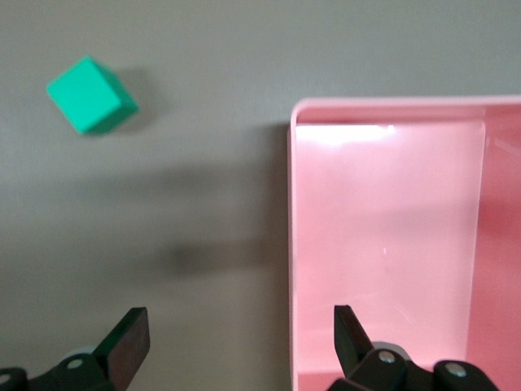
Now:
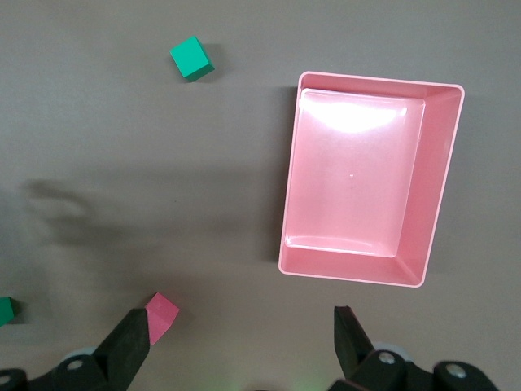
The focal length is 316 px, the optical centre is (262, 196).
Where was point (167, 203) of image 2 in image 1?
[92, 335]
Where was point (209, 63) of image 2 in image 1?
[126, 101]
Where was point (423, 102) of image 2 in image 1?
[482, 124]
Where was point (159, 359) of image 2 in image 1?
out of view
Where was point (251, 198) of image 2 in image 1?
[230, 308]
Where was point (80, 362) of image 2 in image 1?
on the gripper
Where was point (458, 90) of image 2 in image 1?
out of view
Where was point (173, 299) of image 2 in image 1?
out of view
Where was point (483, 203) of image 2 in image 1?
out of view
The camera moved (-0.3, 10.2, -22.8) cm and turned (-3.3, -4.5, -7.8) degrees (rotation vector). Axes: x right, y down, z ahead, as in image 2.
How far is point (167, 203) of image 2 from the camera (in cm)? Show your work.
Match in image 1: (92, 335)
Lens distortion: small
Corrected for the turn = (92, 335) rotated by (3.3, 4.5, 7.8) degrees = (111, 288)
Parallax in y = 288 - 203 = 85 px
Pixels from centre = 288 - 196 = 92 px
Depth = (focal length * move down - pixels from centre * move ahead) / parallax = (316 * 10.2 - 92 * (-22.8)) / 85 = (3223.2 - (-2097.6)) / 85 = 5320.8 / 85 = 62.6 cm
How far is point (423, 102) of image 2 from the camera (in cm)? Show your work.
Match in image 1: (482, 124)
Lens distortion: small
Corrected for the turn = (482, 124) rotated by (3.3, 4.5, 7.8) degrees = (534, 134)
Parallax in x = 534 - 423 = 111 px
Pixels from centre = 534 - 262 = 272 px
Depth = (focal length * move right - pixels from centre * move ahead) / parallax = (316 * (-0.3) - 272 * (-22.8)) / 111 = (-94.8 - (-6201.6)) / 111 = 6106.8 / 111 = 55.0 cm
